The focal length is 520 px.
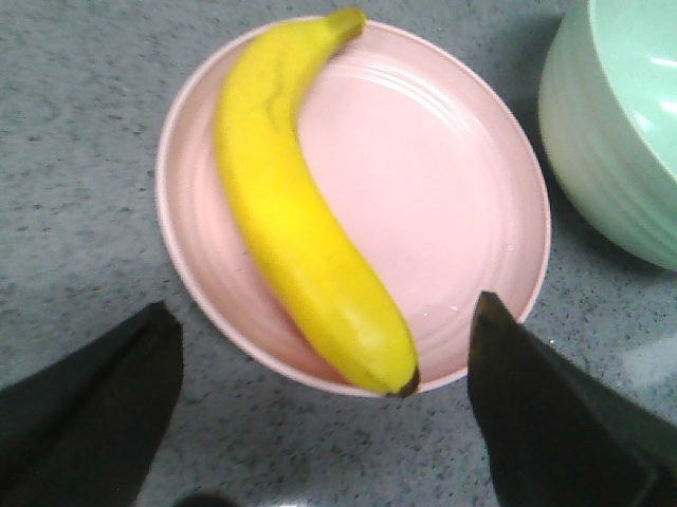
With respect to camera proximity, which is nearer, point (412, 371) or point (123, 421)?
point (123, 421)

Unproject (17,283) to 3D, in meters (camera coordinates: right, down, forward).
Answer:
(-0.131, 0.022, 0.213)

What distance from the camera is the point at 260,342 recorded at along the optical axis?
218 mm

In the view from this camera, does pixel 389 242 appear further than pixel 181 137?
Yes

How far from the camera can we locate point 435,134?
0.981ft

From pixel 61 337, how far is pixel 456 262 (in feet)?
0.61

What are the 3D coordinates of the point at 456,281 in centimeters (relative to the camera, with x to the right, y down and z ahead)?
(6.0, 2.7, 26.8)

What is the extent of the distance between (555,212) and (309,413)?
185 millimetres

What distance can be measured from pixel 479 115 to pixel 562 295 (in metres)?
0.11

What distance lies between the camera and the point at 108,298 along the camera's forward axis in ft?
0.72

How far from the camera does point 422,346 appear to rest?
0.24 m

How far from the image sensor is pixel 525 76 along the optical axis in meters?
0.34

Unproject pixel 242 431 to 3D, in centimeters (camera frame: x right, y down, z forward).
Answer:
(-4.0, 8.4, 21.7)

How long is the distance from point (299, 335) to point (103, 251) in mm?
93

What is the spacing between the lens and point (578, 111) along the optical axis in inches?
9.34

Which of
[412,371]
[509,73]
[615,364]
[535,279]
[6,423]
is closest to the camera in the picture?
[6,423]

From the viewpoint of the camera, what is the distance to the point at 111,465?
0.278 feet

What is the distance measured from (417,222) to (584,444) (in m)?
0.20

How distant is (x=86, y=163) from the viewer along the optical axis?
0.785 feet

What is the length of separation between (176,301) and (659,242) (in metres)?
0.22

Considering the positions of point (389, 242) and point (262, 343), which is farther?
point (389, 242)

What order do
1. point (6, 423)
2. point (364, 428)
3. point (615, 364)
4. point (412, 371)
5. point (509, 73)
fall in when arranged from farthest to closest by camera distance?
point (509, 73) → point (615, 364) → point (364, 428) → point (412, 371) → point (6, 423)

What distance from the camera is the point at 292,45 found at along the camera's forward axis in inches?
9.81
